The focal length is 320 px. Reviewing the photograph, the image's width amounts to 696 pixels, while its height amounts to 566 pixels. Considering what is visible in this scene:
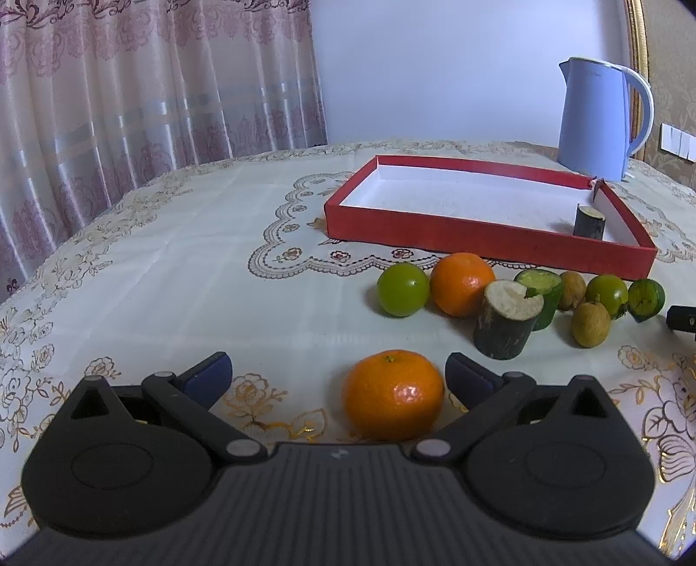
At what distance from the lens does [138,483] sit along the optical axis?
4.3 centimetres

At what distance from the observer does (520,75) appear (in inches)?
33.16

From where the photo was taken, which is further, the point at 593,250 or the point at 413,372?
the point at 593,250

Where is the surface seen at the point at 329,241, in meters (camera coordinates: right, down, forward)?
(-0.011, -0.033, 0.296)

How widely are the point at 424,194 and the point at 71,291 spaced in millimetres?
427

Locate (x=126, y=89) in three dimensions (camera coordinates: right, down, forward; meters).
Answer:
(-0.577, -0.502, 0.623)

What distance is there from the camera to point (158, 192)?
1.746 feet

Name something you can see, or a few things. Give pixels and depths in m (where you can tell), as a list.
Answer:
- green half fruit [646, 298]
- mandarin [393, 394]: 0.119 m
- sugarcane stub [506, 319]: 0.151 m
- red tray [478, 239]: 0.244 m

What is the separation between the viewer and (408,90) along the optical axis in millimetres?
1061

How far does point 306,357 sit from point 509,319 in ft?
0.371

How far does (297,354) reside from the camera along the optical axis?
0.186 m

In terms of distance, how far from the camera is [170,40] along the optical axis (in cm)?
66.6

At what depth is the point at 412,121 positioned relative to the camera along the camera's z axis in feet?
3.684

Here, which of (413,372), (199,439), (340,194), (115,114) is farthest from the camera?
(115,114)

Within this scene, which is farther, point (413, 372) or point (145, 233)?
point (145, 233)

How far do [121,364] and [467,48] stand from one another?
4.111 ft

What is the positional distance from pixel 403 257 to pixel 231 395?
171mm

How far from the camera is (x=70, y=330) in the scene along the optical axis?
21.6 cm
